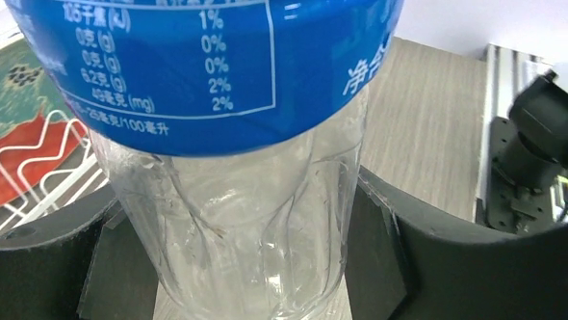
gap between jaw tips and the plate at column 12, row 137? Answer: That's about 333 millimeters.
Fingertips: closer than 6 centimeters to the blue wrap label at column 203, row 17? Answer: nope
